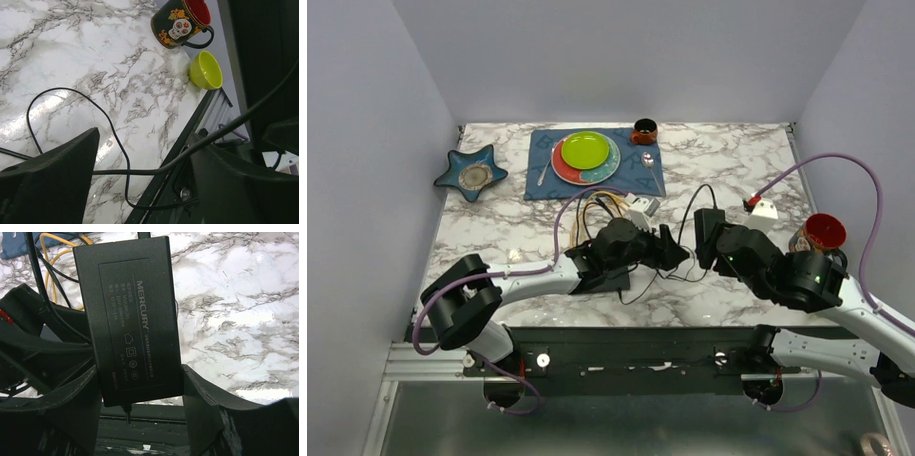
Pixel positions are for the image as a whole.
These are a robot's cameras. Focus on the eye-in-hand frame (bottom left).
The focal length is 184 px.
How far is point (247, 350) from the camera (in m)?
0.335
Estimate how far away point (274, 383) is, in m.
0.321
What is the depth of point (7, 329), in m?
0.147
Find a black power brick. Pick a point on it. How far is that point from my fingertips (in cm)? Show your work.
Where the fingertips would meet: at (143, 369), depth ~ 14.9 cm
Black power brick: at (128, 316), depth ~ 11.5 cm
Forward = object depth - fingertip depth = 11.5 - 14.9 = -3.4 cm
Right of the fingertips ~ -0.8 cm
Down from the fingertips ~ -3.8 cm
Total distance = sqrt(forward**2 + right**2 + down**2) = sqrt((-3.4)**2 + (-0.8)**2 + (-3.8)**2) = 5.2 cm
